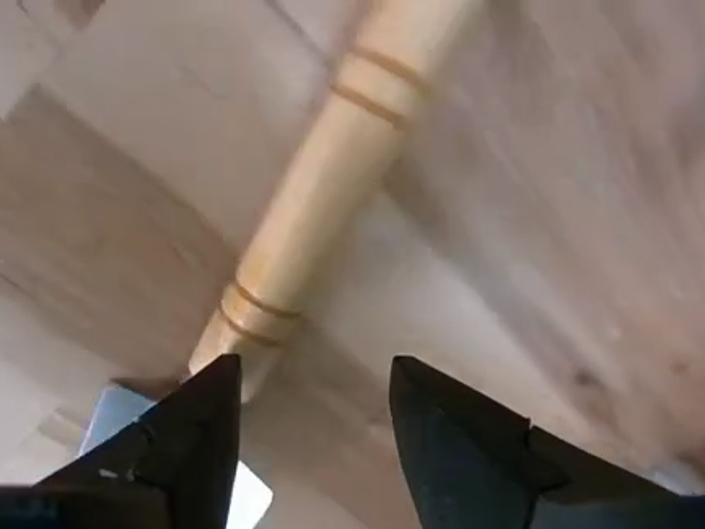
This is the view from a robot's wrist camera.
How should the jaws travel relative to themselves to get to the trowel seen at (316, 220) (centimeters)? left: 0.2, up: 3.3, forward: 1.3
